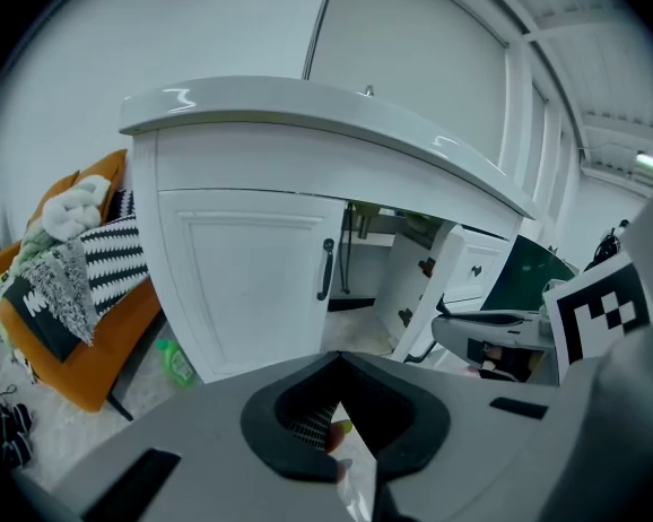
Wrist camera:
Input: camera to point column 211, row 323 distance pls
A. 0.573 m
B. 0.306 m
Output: B.
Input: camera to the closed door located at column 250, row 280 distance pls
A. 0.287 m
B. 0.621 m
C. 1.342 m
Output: A.
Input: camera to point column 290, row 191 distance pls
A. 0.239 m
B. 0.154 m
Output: A.
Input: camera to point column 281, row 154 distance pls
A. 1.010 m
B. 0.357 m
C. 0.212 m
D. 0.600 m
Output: C.
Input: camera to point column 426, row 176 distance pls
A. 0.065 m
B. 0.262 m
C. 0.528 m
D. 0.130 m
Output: B.
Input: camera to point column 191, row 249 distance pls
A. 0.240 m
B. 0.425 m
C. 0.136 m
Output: A.
